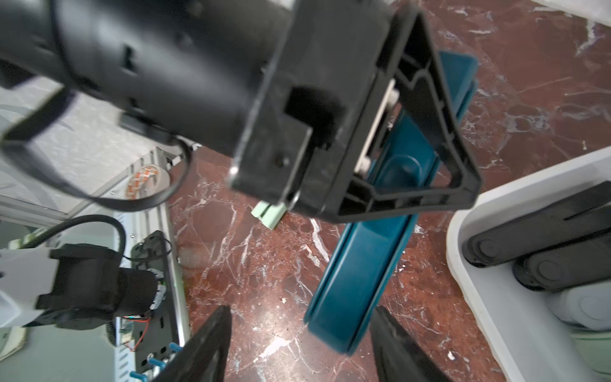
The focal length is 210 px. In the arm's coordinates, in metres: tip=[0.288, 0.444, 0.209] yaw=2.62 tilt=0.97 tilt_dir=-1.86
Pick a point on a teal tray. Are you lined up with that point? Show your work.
Teal tray: pixel (363, 264)
Spot straight below the gripper: (305, 314)
Error right in the picture ≈ 0.031 m
Error up in the picture ≈ 0.019 m
Picture right, in the arm's axes = (cos(yaw), sin(yaw)) = (cos(2.62), sin(2.62)) = (-0.867, 0.498)
Picture up, in the arm's axes = (-sin(yaw), cos(yaw)) = (-0.498, -0.867)
Move = error right * picture right + error up * picture up = 0.031 * (-0.867, 0.498) + 0.019 * (-0.498, -0.867) = (-0.036, -0.001) m
Target = tip + move = (0.288, 0.444) + (-0.036, -0.001) = (0.252, 0.443) m
Distance to move = sqrt((-0.036)^2 + (-0.001)^2) = 0.036 m
Lined up (within 0.02 m)? 0.036 >= 0.02, so no
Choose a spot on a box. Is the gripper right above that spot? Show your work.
Box: pixel (479, 314)
Spot straight below the gripper: (305, 314)
Error right in the picture ≈ 0.108 m
Error up in the picture ≈ 0.000 m
Picture right, in the arm's axes = (cos(yaw), sin(yaw)) = (cos(2.62), sin(2.62)) = (-0.867, 0.498)
Picture up, in the arm's axes = (-sin(yaw), cos(yaw)) = (-0.498, -0.867)
Move = error right * picture right + error up * picture up = 0.108 * (-0.867, 0.498) + 0.000 * (-0.498, -0.867) = (-0.094, 0.054) m
Target = tip + move = (0.288, 0.444) + (-0.094, 0.054) = (0.194, 0.498) m
Distance to move = sqrt((-0.094)^2 + 0.054^2) = 0.108 m
Lined up (within 0.02 m)? 0.108 >= 0.02, so no
